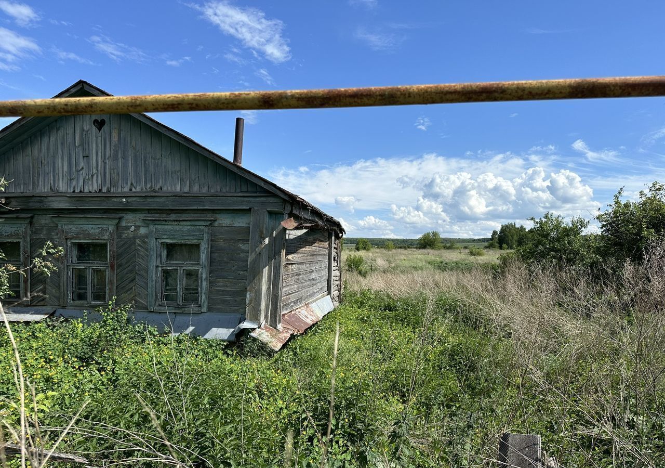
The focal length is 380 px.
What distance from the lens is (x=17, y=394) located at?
321 centimetres

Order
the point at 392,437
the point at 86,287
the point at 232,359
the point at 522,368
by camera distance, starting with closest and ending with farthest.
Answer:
1. the point at 392,437
2. the point at 522,368
3. the point at 232,359
4. the point at 86,287

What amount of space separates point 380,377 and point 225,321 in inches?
176

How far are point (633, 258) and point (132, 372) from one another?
15.5m

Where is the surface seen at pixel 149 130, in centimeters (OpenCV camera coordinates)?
(-390, -221, 802)

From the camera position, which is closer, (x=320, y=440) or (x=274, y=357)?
(x=320, y=440)

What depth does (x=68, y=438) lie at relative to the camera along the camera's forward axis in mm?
2672

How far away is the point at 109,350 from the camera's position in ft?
20.0

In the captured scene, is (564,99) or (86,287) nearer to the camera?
(564,99)

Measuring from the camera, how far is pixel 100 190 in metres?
8.23

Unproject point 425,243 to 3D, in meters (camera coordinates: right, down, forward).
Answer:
(14.54, 1.50, 58.69)

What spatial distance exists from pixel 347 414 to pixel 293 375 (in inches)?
70.4

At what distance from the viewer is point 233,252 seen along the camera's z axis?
7809 mm

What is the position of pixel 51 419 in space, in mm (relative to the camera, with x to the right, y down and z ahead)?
(-2358, 1555, 3160)

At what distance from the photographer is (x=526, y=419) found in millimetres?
3506

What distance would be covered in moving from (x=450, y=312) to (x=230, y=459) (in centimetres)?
981

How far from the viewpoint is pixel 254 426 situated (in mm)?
3135

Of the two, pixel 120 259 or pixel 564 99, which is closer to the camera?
pixel 564 99

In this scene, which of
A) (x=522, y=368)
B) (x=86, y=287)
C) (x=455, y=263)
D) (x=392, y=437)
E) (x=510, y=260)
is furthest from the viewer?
(x=455, y=263)

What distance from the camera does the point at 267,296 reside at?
7.61 metres

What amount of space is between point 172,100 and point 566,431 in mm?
4860

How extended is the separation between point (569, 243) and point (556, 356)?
12.0 metres

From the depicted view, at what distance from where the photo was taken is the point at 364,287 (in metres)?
17.1
